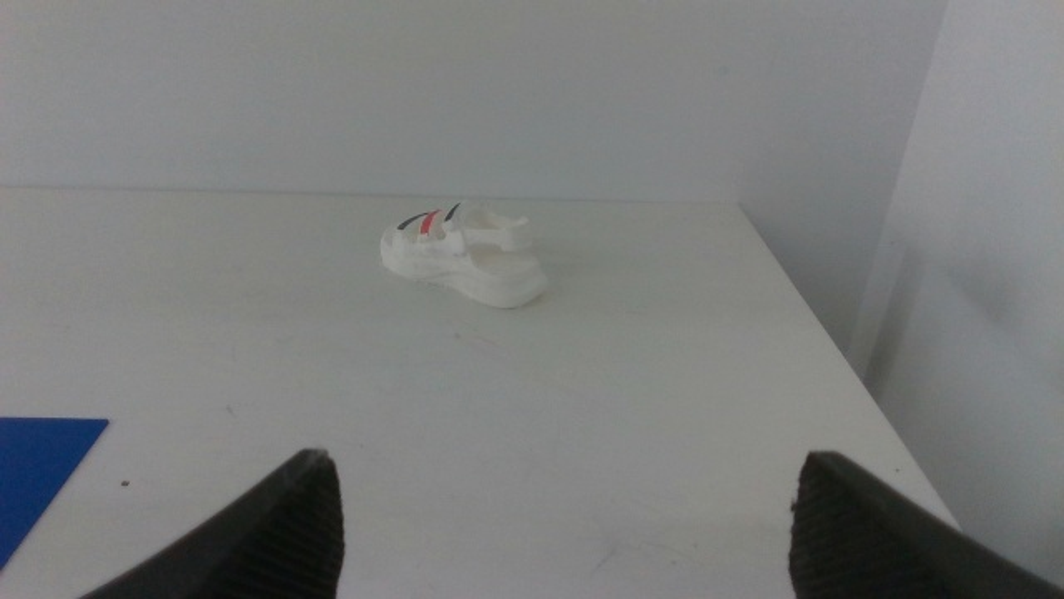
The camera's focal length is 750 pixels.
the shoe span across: 6 cm.
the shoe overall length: 11 cm.
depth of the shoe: 48 cm.
